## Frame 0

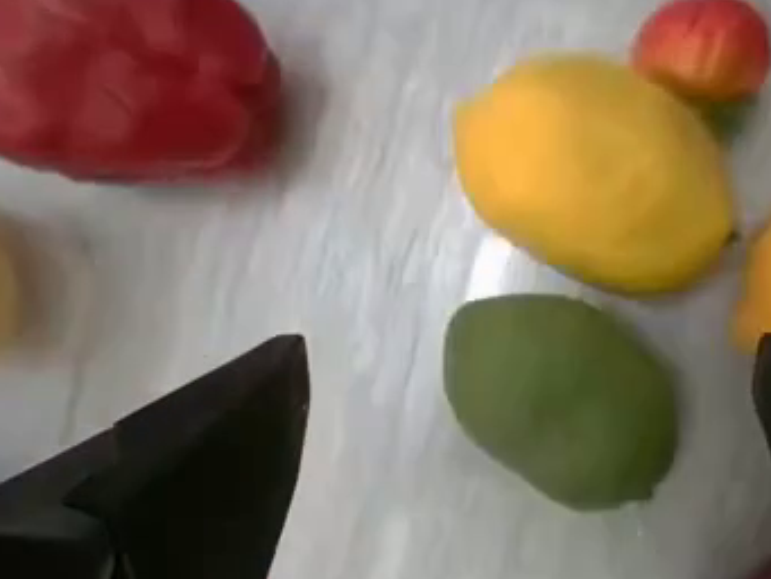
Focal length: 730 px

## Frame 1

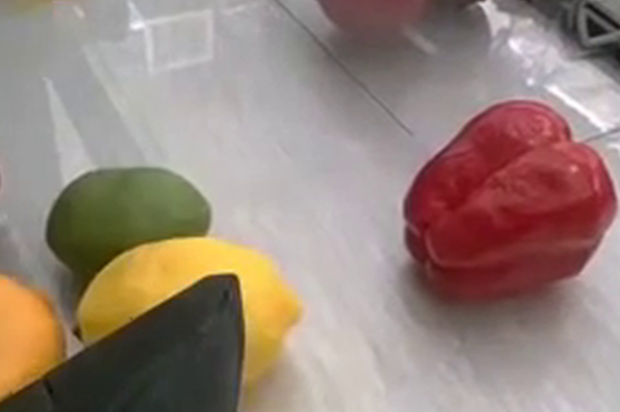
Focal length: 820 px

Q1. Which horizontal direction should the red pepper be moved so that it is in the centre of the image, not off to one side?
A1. Left.

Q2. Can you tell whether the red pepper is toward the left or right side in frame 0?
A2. Left.

